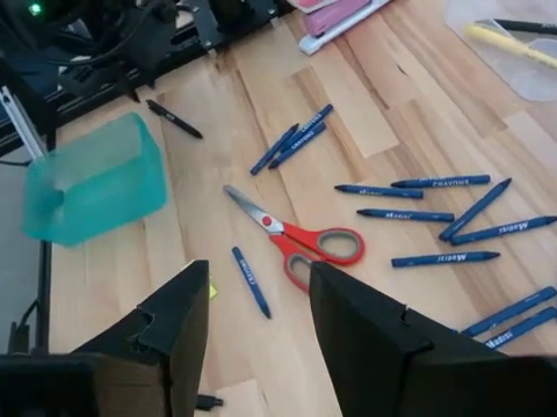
Operator: Which way, left or right in the image, would the scissors located at (289,236) be shoved if the blue crayon located at (500,187) were pushed straight into it?
(a) right
(b) left
Robot: b
Operator: If a cursor that belongs on the scissors located at (289,236) sat on the blue crayon located at (500,187) instead, which way would it be off, left or right?
(a) right
(b) left
Robot: a
